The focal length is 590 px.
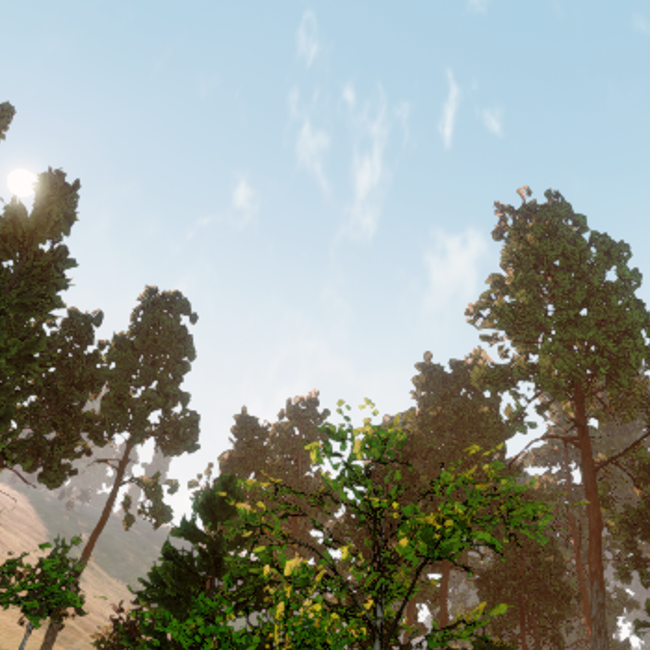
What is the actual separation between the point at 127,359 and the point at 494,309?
33529mm

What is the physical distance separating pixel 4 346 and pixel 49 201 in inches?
485

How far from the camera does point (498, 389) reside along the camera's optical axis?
52.9 metres

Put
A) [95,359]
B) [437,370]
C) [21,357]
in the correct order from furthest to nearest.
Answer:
[437,370] > [95,359] > [21,357]

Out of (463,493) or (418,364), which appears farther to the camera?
(418,364)

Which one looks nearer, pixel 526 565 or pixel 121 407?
pixel 121 407

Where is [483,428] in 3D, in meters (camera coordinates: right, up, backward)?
(15.26, -9.84, -56.68)

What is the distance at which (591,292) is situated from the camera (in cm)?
5503

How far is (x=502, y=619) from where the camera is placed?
53.7 metres

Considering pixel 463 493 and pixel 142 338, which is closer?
pixel 142 338

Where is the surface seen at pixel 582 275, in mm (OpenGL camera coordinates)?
(24503, 4679, -55887)

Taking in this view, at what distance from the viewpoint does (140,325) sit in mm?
50456

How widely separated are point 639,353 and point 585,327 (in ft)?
16.4

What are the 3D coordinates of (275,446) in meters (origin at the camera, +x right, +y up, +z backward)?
(-4.75, -11.94, -58.71)

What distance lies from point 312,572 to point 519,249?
52642 mm

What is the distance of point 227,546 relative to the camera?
26926 millimetres

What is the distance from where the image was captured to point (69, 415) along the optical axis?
140 ft

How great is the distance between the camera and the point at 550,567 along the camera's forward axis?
170ft

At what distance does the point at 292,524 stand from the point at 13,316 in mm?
33577

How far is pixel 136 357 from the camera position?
162 feet

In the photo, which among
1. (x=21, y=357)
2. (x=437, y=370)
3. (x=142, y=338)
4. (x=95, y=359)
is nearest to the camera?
(x=21, y=357)

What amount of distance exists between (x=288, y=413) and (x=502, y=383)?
2252cm

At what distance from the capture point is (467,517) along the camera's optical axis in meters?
16.8
